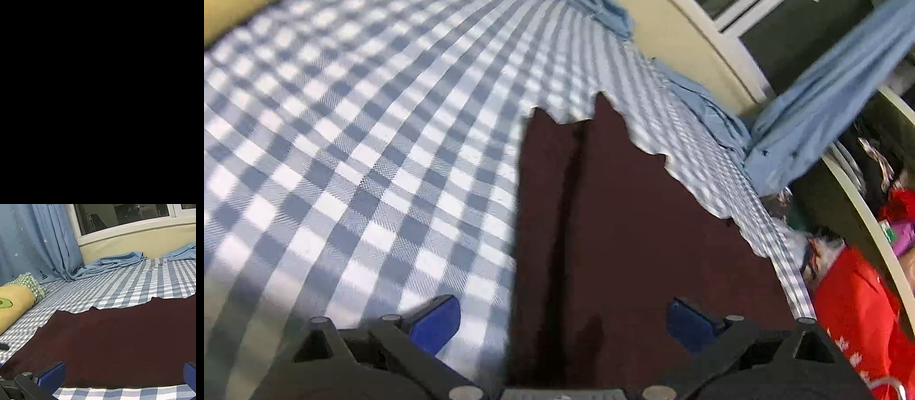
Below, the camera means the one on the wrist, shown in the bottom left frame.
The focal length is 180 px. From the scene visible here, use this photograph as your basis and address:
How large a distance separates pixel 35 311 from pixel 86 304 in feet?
1.036

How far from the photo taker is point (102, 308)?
660 mm

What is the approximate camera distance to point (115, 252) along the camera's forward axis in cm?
138.6

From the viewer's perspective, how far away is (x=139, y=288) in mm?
746

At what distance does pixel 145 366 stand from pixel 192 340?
0.369 ft

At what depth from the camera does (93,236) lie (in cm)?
139.7

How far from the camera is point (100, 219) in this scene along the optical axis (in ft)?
4.716

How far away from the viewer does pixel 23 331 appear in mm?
695

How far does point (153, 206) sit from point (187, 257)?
1.822 ft

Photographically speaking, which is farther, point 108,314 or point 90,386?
point 108,314

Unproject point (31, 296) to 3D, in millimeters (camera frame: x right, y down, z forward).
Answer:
(-377, -37, 986)

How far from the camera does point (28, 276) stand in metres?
1.090

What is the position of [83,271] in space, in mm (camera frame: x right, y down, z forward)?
(-114, -232, 1356)

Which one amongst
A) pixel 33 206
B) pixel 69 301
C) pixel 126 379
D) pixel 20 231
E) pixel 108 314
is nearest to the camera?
pixel 126 379

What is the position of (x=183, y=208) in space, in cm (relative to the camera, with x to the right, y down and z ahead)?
(62.3, -74.5, 116.6)

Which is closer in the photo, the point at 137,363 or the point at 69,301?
the point at 137,363

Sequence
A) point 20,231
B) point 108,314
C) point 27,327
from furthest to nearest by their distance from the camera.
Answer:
point 20,231, point 27,327, point 108,314

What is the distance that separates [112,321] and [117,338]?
9.5cm

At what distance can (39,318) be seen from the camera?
2.521ft

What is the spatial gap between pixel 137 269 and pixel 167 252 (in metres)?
0.365

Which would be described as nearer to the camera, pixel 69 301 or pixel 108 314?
pixel 108 314

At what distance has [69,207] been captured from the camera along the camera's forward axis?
55.57 inches

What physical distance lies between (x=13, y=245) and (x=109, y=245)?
0.899 meters
